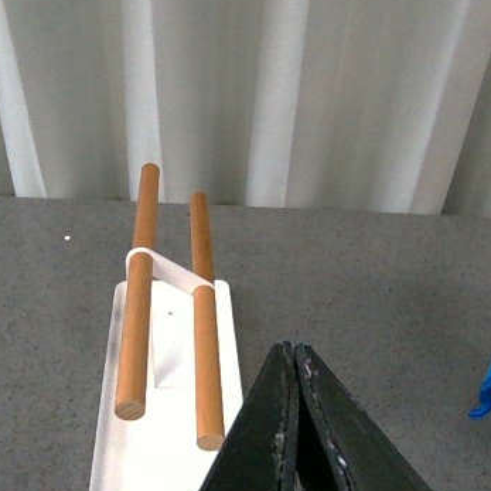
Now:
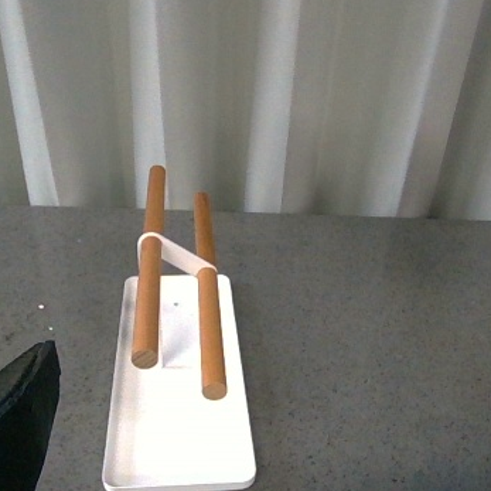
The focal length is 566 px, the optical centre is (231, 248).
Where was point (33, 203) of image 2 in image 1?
[18, 194]
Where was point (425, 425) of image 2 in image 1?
[442, 458]
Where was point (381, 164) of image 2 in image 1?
[393, 157]
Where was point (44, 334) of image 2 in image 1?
[26, 347]
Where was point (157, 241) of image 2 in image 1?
[148, 257]
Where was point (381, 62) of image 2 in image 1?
[397, 47]
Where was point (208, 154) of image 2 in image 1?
[207, 144]
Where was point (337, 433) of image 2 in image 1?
hidden
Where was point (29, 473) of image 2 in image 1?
on the gripper
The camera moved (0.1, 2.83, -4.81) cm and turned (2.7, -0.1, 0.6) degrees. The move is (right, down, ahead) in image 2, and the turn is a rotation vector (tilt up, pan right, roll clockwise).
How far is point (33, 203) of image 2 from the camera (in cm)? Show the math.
Same point in image 1: (18, 194)
Lens distortion: small
With the camera's turn undone = (18, 194) rotated by (-2.7, 0.1, -0.6) degrees = (19, 223)
Shift in y = 223 - 203 = 20 px
Pixels from centre = 223 - 248 = -25 px
Depth = (focal length × move down - pixels from centre × move ahead) / shift = (566 × 2.83 - (-25) × (-4.81)) / 20 = (1601.78 - 120.25) / 20 = 1481.53 / 20 = 74.1 cm
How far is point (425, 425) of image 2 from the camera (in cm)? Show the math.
Same point in image 1: (442, 458)
Lens distortion: small
With the camera's turn undone = (442, 458) rotated by (-2.7, 0.1, -0.6) degrees = (449, 487)
Shift in y = 487 - 425 = 62 px
Pixels from centre = 487 - 248 = 239 px
Depth = (focal length × move down - pixels from centre × move ahead) / shift = (566 × 2.83 - 239 × (-4.81)) / 62 = (1601.78 - (-1149.59)) / 62 = 2751.37 / 62 = 44.4 cm
